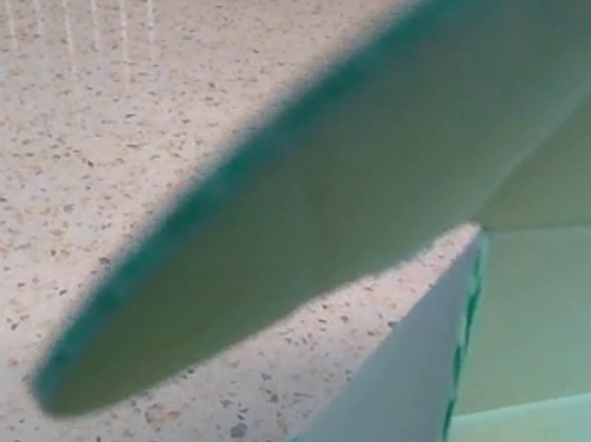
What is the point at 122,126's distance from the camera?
1.065ft

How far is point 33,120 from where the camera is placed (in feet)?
1.063

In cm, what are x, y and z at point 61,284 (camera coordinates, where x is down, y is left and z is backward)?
(2.1, 7.3, -24.4)

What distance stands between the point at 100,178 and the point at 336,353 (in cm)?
12.4

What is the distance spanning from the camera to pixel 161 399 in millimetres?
208

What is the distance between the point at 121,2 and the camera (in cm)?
43.4

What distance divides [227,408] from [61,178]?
129 millimetres

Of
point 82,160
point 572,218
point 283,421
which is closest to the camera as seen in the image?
point 572,218

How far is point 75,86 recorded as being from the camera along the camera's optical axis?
1.154 ft

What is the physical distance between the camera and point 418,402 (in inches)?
3.16

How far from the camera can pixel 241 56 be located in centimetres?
38.9

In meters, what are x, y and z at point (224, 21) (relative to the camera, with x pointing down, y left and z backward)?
(-0.110, 0.039, -0.424)

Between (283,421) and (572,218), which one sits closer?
(572,218)

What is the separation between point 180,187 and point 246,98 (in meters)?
0.080

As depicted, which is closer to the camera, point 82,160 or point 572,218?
point 572,218

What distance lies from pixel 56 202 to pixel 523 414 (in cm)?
18.9

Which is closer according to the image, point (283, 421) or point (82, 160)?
point (283, 421)

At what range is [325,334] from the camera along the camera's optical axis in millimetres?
231

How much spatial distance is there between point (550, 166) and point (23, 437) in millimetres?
169

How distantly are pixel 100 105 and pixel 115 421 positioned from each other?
0.577ft

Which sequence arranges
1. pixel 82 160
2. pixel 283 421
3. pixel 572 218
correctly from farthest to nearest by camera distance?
pixel 82 160
pixel 283 421
pixel 572 218

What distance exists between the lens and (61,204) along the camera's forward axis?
10.96 inches

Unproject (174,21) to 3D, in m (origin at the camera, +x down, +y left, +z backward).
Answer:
(-0.108, 0.065, -0.418)
